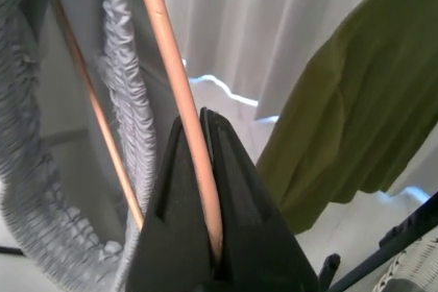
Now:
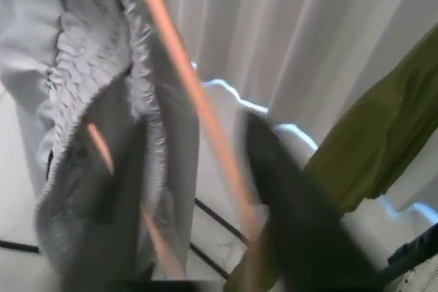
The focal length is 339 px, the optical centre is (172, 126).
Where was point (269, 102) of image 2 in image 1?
[259, 95]
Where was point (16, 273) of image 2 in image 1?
[14, 278]
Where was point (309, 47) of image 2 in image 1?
[295, 38]
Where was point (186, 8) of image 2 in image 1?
[172, 6]
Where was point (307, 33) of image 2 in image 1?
[292, 25]
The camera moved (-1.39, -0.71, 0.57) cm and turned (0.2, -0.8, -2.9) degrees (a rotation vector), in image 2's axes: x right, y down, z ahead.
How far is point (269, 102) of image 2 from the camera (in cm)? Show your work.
Same point in image 1: (259, 95)
Lens distortion: small
Corrected for the turn = (259, 95) rotated by (-0.2, 0.8, 2.9) degrees = (265, 101)
Shift in x = 265 - 269 = -4 px, too small to triangulate
Estimated depth ≈ 151.6 cm
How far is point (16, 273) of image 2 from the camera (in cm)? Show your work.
Same point in image 1: (14, 278)
Lens distortion: small
Corrected for the turn = (14, 278) rotated by (-0.2, 0.8, 2.9) degrees = (12, 270)
Shift in x = 12 - 16 = -4 px, too small to triangulate
Estimated depth ≈ 103.5 cm
